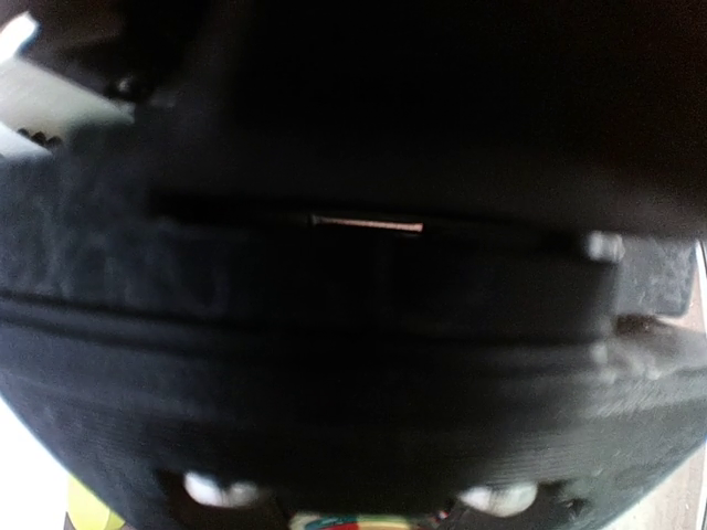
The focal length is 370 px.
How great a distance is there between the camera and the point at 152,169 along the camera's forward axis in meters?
0.033

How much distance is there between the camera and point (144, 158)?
33 mm
